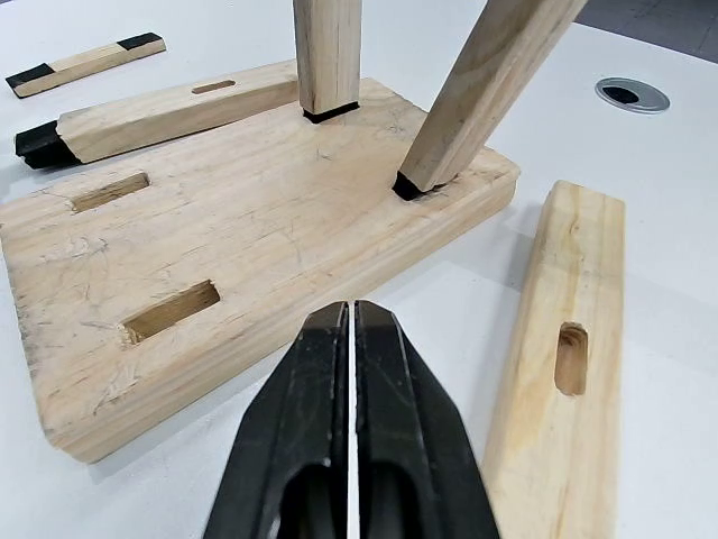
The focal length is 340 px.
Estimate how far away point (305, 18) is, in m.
0.180
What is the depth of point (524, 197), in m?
0.210
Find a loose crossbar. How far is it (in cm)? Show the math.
Position in the image: (86, 61)
Opposite edges: (13, 88), (162, 38)
Size in the image = sqrt((162 - 13)^2 + (88 - 38)^2) = 157 px
Actual size ≈ 13.1 cm
Distance from the camera = focal length * actual size / size in the image = 340 * 13.1 / 157 = 28.4 cm
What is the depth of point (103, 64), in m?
0.301
